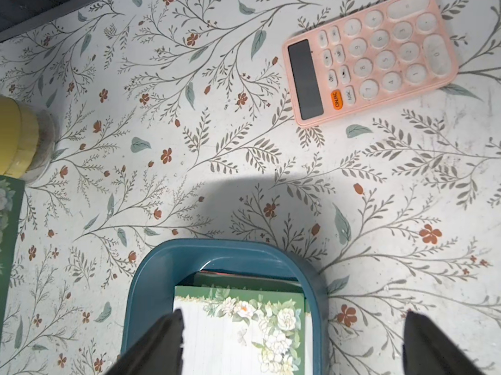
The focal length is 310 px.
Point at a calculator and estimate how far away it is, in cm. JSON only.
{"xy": [379, 57], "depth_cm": 26.9}
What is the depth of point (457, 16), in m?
0.265
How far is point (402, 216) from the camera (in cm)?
25.3
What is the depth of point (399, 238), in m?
0.250
